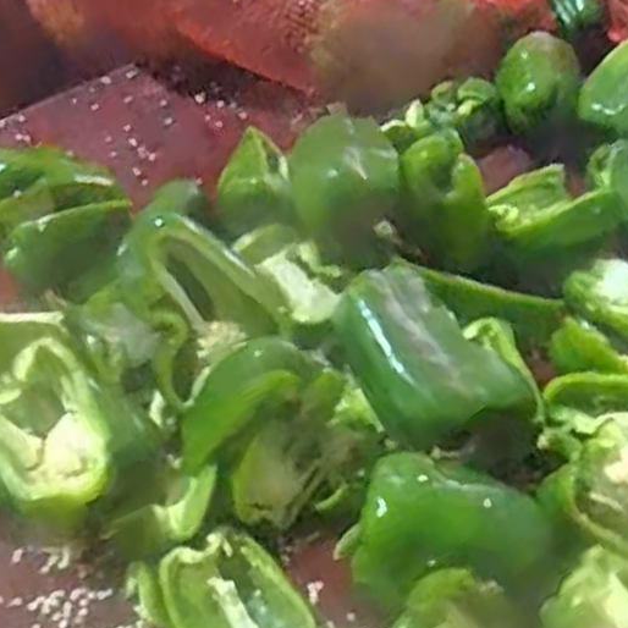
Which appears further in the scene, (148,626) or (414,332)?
(414,332)

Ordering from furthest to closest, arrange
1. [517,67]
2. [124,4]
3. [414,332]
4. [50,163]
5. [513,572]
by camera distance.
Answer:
[124,4] → [517,67] → [50,163] → [414,332] → [513,572]

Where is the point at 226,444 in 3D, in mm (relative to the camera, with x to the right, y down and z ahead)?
(-47, 70, 499)

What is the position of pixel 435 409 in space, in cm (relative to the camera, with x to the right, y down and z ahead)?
(6.4, 5.0, 48.8)

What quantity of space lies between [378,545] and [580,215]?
0.293 m

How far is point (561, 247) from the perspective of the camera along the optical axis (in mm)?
650

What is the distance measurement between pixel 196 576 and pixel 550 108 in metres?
0.479

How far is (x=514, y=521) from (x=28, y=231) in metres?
0.340

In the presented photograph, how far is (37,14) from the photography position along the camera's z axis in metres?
0.855

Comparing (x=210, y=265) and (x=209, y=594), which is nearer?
(x=209, y=594)

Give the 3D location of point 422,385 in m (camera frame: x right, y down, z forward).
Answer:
(0.057, 0.038, 0.491)

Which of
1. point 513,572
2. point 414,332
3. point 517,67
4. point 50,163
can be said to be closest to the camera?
point 513,572

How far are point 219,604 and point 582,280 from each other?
31.8 cm

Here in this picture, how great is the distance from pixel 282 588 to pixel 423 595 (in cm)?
9.1

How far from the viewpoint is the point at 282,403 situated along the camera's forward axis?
0.501 m

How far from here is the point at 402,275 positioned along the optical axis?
55.2 centimetres

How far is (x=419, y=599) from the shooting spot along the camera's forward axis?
42.9 centimetres

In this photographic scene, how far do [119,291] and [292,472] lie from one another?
145mm

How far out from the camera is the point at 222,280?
22.56 inches

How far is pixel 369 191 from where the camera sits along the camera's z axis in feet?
1.976

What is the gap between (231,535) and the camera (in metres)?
0.495

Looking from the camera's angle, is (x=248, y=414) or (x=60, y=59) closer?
(x=248, y=414)

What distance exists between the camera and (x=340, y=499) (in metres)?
0.511
